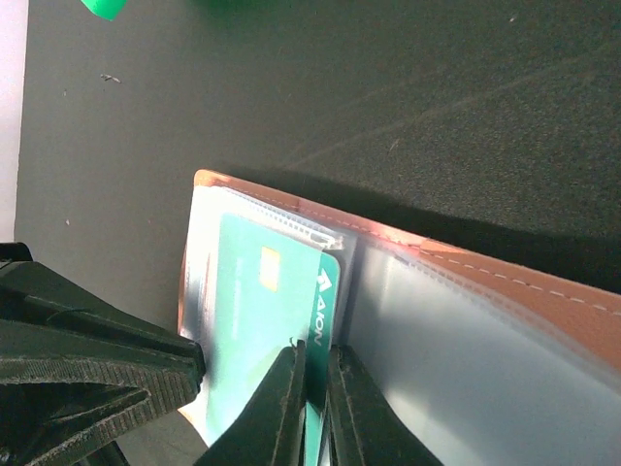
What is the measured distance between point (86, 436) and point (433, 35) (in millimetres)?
158

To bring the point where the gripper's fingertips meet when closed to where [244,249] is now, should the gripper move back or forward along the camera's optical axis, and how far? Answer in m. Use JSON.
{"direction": "forward", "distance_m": 0.020}

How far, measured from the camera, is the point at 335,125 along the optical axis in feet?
0.364

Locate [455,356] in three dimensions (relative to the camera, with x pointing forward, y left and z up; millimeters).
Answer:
(78, -31, -25)

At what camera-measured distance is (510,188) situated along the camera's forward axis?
0.255 feet

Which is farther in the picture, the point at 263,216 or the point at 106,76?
the point at 106,76

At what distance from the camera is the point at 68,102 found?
1.049 ft

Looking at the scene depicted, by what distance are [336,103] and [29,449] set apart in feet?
0.493

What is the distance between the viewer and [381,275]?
3.53 inches

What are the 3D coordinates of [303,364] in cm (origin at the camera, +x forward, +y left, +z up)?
(8.4, 0.1, -2.9)

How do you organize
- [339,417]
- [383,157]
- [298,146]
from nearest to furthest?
1. [339,417]
2. [383,157]
3. [298,146]

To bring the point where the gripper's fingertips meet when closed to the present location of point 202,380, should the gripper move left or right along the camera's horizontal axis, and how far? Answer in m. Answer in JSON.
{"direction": "left", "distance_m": 0.040}

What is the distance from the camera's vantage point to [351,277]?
0.311ft

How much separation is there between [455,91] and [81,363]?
0.417 feet

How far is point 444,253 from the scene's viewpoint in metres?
0.082

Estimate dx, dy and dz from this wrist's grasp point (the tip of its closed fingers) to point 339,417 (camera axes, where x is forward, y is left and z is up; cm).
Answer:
(-2.9, -0.3, 0.1)

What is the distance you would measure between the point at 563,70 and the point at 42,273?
17.1 cm

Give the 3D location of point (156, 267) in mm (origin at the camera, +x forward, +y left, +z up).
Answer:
(192, 76, -17)

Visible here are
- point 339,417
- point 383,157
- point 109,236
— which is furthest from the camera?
point 109,236

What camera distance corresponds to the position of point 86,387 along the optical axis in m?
0.136

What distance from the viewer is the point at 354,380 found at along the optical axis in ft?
0.240

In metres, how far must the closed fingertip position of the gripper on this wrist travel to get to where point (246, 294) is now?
0.033

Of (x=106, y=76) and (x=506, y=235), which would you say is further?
(x=106, y=76)

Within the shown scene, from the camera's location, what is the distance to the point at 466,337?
7.6 cm

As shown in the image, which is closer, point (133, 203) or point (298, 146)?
point (298, 146)

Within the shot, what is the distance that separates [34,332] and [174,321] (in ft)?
0.221

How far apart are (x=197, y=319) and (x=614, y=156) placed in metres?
0.128
